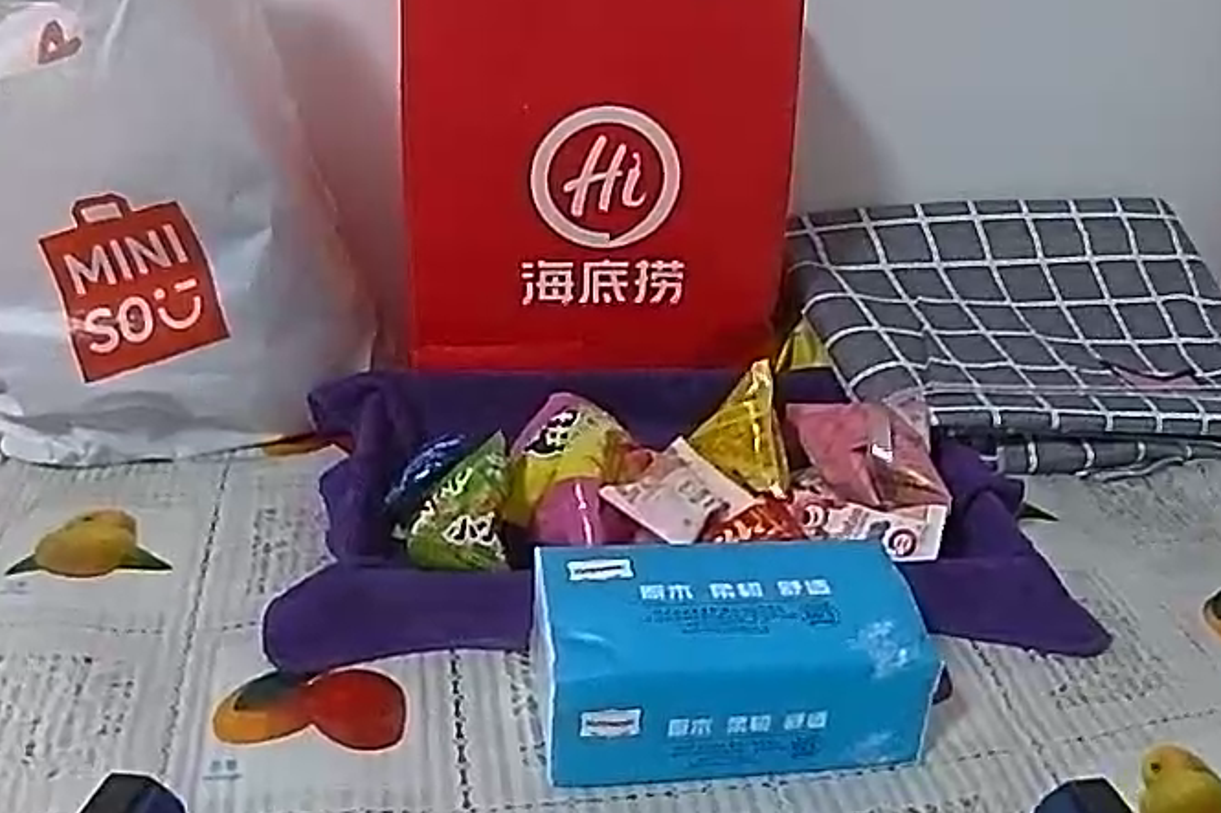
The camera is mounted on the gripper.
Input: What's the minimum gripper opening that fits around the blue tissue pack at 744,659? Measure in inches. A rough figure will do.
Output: Roughly 4 inches.
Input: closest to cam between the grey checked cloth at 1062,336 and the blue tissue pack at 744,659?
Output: The blue tissue pack.
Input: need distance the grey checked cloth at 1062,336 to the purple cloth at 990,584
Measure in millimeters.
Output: Roughly 283 millimeters.
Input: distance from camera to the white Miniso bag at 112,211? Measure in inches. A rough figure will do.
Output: Roughly 22 inches.
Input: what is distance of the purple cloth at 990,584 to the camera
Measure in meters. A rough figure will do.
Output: Roughly 0.52 meters.
